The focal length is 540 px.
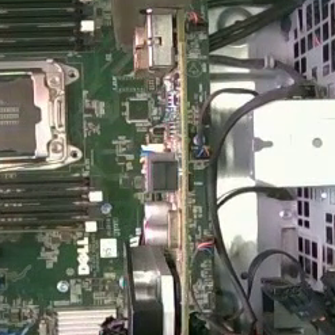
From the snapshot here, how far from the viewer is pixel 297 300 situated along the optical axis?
0.297 m

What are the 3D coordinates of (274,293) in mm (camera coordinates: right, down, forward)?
(61, 73, 310)

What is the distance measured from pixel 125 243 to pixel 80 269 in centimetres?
3.6

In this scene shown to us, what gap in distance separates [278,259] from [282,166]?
111 millimetres

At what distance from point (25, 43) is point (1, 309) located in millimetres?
187

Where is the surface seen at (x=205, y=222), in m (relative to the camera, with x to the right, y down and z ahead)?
(0.026, 0.039, 0.381)

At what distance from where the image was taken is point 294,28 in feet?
1.278

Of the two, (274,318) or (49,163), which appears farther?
(49,163)

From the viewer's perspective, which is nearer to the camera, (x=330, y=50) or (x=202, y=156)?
(x=330, y=50)

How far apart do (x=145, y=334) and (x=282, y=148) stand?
0.639 feet

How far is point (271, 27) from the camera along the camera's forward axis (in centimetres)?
40.5

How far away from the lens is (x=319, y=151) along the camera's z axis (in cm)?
30.6

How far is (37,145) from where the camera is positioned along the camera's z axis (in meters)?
0.365

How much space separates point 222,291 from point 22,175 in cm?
16.4

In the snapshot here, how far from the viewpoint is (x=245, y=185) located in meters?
0.397

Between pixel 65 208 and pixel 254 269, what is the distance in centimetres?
13.5

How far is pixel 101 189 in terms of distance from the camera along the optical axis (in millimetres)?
370

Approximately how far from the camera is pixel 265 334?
331 millimetres

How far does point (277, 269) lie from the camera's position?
0.390 metres

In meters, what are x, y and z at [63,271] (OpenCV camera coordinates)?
(-0.074, 0.074, 0.370)

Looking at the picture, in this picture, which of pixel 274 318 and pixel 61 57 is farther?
pixel 61 57
